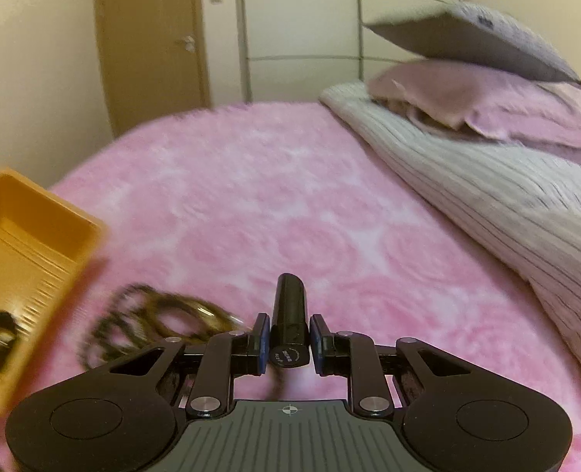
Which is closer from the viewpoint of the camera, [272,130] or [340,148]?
[340,148]

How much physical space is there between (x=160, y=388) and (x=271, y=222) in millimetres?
324

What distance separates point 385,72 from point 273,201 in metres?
0.491

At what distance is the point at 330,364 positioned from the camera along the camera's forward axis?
8.8 cm

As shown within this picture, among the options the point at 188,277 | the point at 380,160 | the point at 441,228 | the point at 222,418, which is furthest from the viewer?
the point at 380,160

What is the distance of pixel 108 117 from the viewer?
1.880 m

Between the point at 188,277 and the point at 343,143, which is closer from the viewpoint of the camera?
the point at 188,277

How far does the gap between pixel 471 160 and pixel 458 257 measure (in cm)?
12.7

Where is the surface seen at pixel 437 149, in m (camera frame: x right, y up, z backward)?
(0.215, 0.129, -0.371)

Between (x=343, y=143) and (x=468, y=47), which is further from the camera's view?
(x=343, y=143)

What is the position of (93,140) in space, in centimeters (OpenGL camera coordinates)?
(-147.9, 74.2, -171.8)

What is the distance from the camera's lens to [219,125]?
0.880 metres

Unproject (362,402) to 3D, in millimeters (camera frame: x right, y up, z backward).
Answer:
(16, -37, -56)

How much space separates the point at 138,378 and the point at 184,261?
26.4 cm

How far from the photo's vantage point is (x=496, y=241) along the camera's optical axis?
251 millimetres

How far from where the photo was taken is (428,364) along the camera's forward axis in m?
0.073

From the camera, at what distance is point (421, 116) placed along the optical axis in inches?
19.45

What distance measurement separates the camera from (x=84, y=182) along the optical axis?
0.543 meters

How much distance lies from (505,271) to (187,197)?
0.473 meters

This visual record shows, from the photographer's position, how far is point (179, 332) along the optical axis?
0.727 ft

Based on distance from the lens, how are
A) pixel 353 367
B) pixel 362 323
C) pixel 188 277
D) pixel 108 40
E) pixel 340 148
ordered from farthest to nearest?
1. pixel 108 40
2. pixel 340 148
3. pixel 188 277
4. pixel 362 323
5. pixel 353 367

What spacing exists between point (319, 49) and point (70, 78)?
1.797 meters

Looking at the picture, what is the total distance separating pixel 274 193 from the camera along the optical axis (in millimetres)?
452
